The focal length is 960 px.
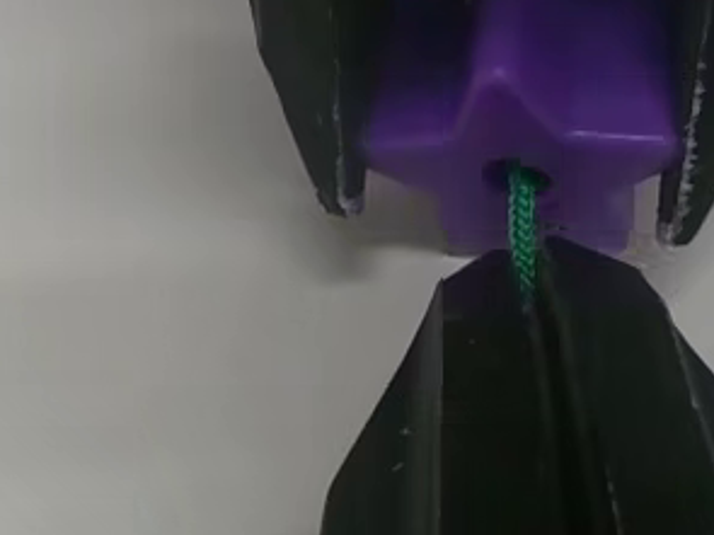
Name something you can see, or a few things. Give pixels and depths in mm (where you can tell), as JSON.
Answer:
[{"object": "green lace", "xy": [524, 228]}, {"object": "purple block", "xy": [528, 83], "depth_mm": 84}]

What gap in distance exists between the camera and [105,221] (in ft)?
0.390

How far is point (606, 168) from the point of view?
8.8 cm

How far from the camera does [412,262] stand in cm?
11.0

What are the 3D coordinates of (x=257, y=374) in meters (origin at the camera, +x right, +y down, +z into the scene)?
(-0.011, 0.012, 0.108)

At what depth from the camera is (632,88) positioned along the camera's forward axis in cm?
8.6

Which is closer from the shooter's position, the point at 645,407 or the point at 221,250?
the point at 645,407

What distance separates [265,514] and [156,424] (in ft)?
0.052

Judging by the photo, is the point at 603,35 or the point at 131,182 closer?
the point at 603,35

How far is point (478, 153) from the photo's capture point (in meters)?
0.090

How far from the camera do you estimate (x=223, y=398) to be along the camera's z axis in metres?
0.107

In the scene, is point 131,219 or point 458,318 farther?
point 131,219

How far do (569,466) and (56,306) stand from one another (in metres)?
0.070

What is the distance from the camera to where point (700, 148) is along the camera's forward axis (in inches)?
3.27

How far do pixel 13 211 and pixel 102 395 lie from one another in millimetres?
28

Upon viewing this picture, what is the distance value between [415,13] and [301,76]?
17 mm

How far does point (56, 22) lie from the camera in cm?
13.4

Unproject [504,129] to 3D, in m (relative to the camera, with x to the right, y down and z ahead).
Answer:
(0.014, -0.013, 0.086)
